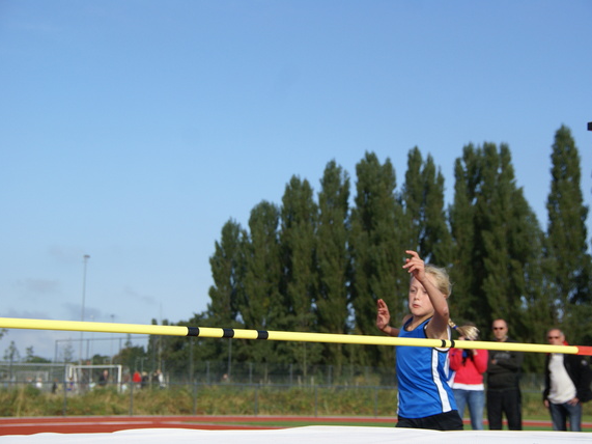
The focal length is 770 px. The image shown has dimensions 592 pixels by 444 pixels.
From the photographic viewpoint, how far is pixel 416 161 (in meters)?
36.1

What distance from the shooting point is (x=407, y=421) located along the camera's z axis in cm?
412

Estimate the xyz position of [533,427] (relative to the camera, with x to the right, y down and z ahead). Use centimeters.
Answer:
(470, 407, 1517)

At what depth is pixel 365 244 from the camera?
35233mm

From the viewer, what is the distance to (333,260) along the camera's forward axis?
35.5 m

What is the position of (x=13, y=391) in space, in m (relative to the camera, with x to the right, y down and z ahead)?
(-6.51, 3.91, 17.89)

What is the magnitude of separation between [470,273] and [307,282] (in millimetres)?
7521

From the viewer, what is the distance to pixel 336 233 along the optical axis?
3579cm

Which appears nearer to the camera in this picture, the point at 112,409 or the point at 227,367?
the point at 112,409

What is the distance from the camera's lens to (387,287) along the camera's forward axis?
111 ft

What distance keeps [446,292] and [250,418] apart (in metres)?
15.1

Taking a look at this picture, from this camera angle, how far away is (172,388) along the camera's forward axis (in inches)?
775

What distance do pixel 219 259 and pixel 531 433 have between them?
35976mm

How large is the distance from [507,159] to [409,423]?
103 feet

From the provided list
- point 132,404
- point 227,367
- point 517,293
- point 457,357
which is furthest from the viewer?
point 517,293

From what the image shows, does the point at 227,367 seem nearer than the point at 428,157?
Yes

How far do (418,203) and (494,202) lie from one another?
356 cm

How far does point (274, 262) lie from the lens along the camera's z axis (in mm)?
37523

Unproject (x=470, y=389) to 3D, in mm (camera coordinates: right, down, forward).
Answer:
(1760, 1692, 7753)

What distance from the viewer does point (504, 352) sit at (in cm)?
788

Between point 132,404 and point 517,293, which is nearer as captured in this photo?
point 132,404

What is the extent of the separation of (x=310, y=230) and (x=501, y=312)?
31.4 feet

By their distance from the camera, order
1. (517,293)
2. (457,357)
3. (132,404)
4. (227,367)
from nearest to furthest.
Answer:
(457,357)
(132,404)
(227,367)
(517,293)
